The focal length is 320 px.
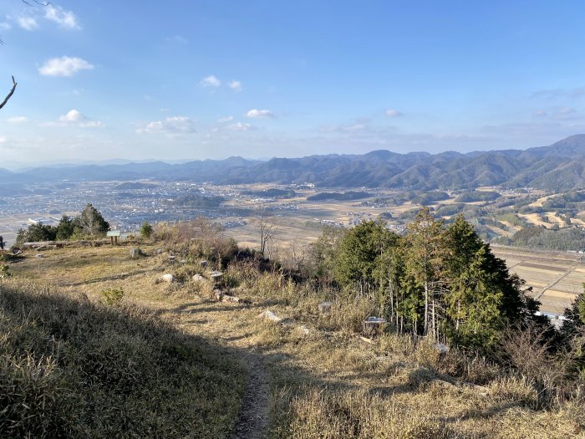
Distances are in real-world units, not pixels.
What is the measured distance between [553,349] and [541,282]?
148ft

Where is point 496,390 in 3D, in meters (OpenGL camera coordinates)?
(3.25, -2.72, -5.14)

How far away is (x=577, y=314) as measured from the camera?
1477 centimetres

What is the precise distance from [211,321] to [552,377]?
23.8 ft

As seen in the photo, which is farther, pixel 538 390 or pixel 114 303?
pixel 114 303

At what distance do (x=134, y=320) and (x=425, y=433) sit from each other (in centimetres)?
467

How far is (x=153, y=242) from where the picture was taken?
16672 mm

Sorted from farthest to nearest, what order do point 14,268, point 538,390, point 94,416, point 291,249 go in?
point 291,249
point 14,268
point 538,390
point 94,416

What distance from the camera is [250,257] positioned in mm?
16109

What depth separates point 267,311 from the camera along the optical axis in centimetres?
847

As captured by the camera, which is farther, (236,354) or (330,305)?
(330,305)

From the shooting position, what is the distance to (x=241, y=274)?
38.0 feet

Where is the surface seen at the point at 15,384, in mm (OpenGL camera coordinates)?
(-2412, -1433, -2814)

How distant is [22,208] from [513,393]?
80.9 meters

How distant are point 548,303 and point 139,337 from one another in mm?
51625

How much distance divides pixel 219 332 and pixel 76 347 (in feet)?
12.3

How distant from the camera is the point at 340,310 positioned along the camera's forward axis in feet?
28.9

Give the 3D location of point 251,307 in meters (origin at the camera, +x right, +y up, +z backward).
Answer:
(-1.16, -2.45, -9.04)

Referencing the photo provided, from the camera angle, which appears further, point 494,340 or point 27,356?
point 494,340

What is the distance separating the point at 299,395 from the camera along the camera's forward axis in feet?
15.6

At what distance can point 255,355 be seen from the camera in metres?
6.52

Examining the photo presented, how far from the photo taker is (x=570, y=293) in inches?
1759

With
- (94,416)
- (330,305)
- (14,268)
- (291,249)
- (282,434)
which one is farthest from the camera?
(291,249)
